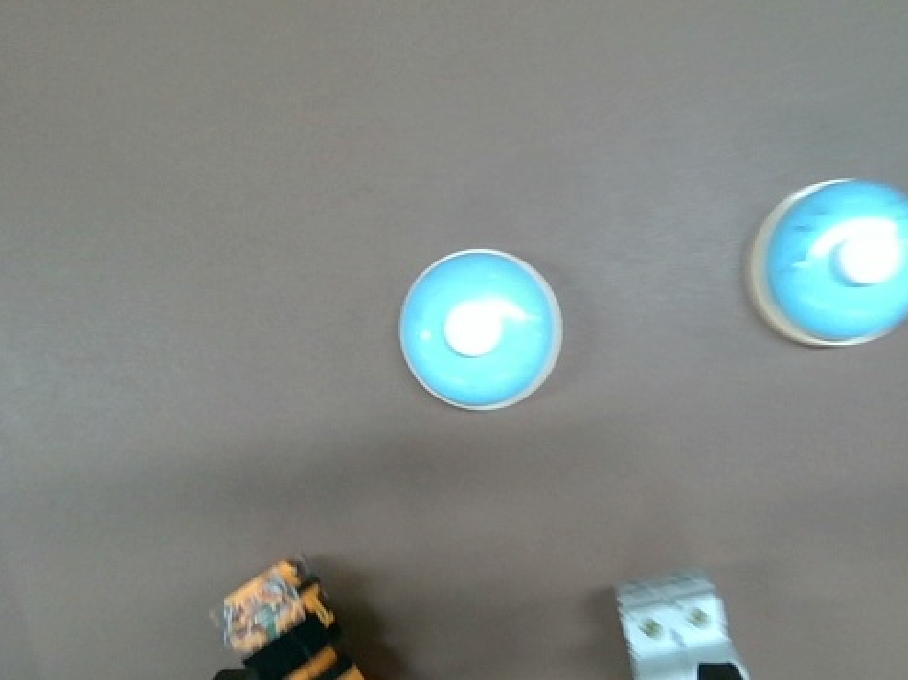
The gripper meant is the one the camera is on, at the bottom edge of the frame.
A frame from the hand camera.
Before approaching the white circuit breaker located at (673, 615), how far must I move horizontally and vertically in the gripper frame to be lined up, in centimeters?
right: 7 cm and down: 3 cm
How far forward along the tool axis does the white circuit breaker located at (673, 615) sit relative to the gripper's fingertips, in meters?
around 0.11 m
